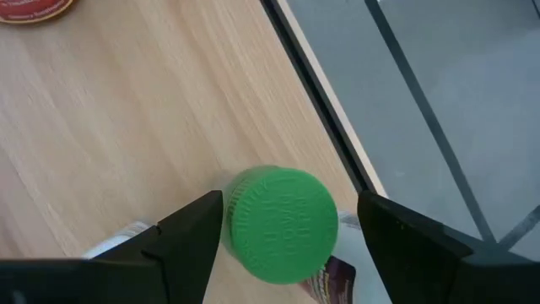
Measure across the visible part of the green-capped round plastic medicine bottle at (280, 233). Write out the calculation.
Physical span ≈ 4.1 cm
Edge pixels: (280, 167), (280, 283)
Apparent span = 283 - 167 = 116 px
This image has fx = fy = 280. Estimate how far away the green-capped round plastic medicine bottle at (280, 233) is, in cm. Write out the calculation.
Distance from the camera = focal length × physical span / apparent span = 280 × 4.1 / 116 = 9.9 cm
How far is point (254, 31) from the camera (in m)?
0.211
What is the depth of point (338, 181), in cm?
21.8
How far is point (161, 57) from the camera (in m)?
0.190
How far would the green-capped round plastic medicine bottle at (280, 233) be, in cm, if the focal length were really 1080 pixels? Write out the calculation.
Distance from the camera = focal length × physical span / apparent span = 1080 × 4.1 / 116 = 38.2 cm
